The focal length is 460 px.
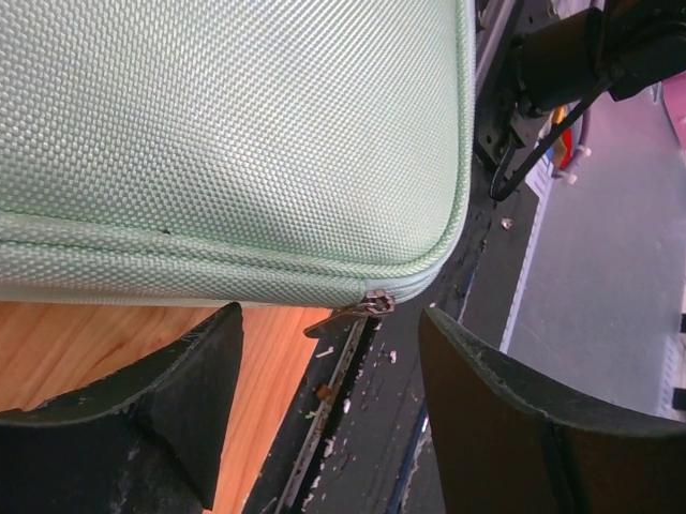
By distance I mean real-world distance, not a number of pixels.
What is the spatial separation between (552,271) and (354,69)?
0.333 meters

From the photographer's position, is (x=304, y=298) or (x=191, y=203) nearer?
(x=191, y=203)

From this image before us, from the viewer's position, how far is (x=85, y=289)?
0.325 ft

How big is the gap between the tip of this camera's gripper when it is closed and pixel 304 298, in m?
0.021

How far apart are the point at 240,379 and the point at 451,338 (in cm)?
12.9

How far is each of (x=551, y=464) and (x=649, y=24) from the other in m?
0.328

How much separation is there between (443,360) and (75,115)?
10.3 centimetres

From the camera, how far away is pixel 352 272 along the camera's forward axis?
0.137m

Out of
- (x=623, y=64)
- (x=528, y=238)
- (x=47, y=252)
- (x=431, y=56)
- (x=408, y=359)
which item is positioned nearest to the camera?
(x=47, y=252)

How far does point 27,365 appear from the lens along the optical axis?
16.0cm

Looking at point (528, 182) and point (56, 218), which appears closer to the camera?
point (56, 218)

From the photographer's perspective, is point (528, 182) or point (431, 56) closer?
point (431, 56)

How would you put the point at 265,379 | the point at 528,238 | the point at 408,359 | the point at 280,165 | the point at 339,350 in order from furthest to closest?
the point at 528,238, the point at 408,359, the point at 339,350, the point at 265,379, the point at 280,165

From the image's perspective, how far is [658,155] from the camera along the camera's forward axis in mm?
627

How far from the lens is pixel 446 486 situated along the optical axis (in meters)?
0.117

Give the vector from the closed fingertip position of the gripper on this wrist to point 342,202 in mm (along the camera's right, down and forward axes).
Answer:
(4, -35, -13)

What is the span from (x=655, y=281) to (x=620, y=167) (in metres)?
0.162

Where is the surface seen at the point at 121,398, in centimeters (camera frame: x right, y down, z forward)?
(-3.6, 2.3, 7.5)

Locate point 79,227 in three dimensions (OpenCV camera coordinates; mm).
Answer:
(-54, -6, 94)

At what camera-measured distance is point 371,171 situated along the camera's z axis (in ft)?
0.470

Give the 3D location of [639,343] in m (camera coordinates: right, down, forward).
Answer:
(0.340, 0.099, 0.532)

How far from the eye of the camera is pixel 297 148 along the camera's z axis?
0.414ft

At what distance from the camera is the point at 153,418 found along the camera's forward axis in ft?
0.243

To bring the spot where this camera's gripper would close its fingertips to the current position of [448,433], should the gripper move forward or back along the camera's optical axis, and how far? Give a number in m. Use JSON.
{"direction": "back", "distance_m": 0.034}

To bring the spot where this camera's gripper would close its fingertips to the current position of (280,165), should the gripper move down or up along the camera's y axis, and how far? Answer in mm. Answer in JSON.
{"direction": "up", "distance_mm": 43}

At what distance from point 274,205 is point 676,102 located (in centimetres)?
75.4

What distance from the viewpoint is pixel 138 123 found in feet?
0.336
